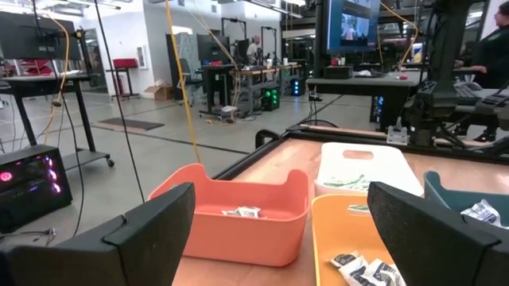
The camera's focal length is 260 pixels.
For the fingertips to be even with the white tray @ column 382, row 167, the arm must advance 0.318 meters.
For the fingertips to be even with the orange tray @ column 232, row 238, the arm must advance 0.148 meters.
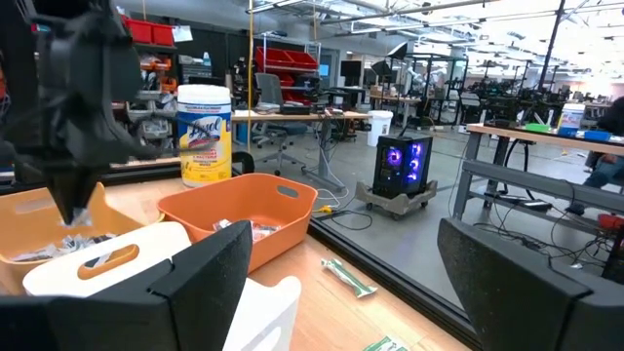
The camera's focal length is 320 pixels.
For the fingertips to be even with the green-and-white strip packet @ column 332, row 264, the arm must advance 0.267 meters.
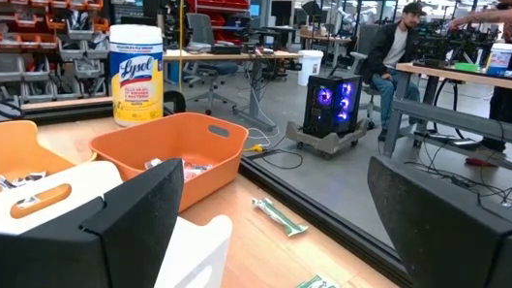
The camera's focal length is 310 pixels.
For the fingertips to be even with the green-and-white strip packet @ column 263, row 204, the arm must advance 0.266 meters.
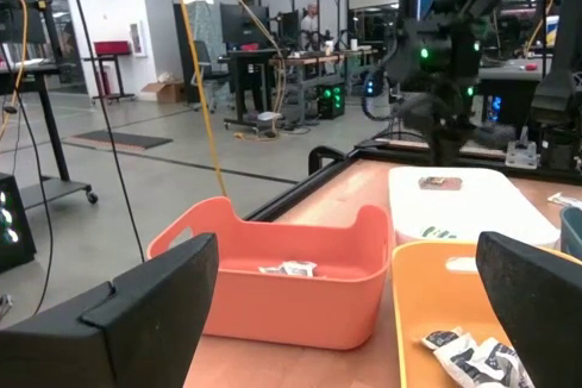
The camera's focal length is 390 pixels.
For the fingertips to be even with the orange tray @ column 302, row 311, the arm must advance 0.137 meters.
